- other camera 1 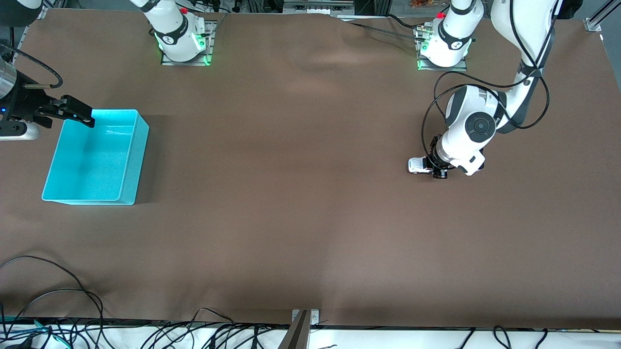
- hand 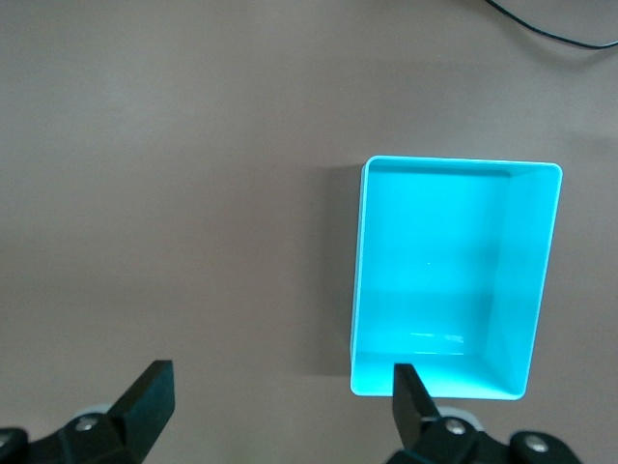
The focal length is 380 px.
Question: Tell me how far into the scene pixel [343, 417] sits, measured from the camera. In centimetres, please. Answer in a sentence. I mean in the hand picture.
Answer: The distance from the camera to pixel [343, 417] comes out to 62.5 cm.

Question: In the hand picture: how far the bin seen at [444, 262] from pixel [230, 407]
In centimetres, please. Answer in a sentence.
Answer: As the crow flies, the bin seen at [444, 262] to pixel [230, 407] is 42.3 cm.

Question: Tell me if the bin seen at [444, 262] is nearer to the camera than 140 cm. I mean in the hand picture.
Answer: yes

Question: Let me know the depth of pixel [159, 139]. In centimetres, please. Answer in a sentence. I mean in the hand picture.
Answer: The depth of pixel [159, 139] is 53.8 cm.

